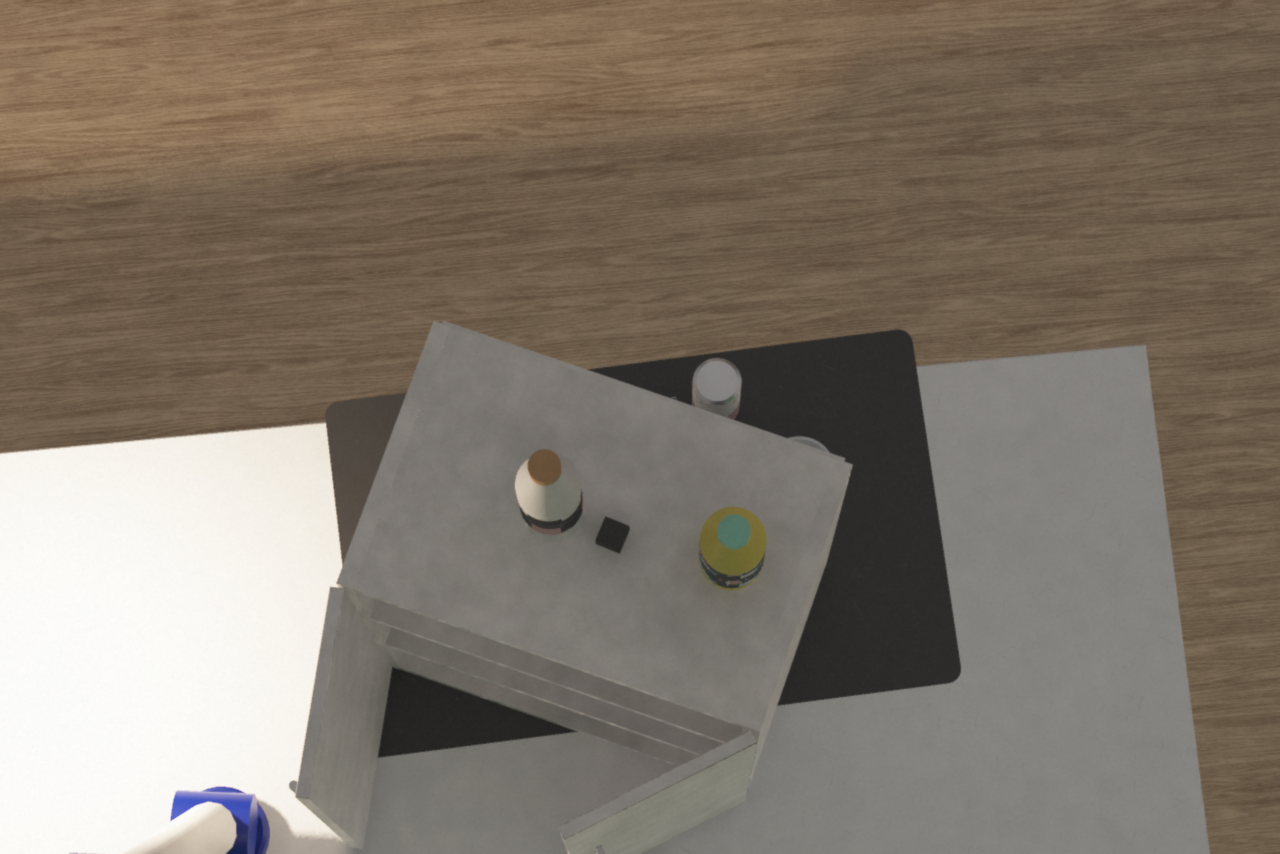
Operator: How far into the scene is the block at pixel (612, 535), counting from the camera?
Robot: 3.34 m
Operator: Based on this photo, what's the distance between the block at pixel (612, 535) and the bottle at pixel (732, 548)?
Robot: 0.17 m
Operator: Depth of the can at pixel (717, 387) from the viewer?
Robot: 3.86 m
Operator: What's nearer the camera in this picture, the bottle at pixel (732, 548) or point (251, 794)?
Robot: the bottle at pixel (732, 548)
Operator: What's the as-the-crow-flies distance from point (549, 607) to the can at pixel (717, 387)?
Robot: 0.57 m
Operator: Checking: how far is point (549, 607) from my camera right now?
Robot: 3.35 m
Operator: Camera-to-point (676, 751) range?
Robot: 3.90 m
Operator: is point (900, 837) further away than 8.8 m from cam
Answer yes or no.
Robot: no
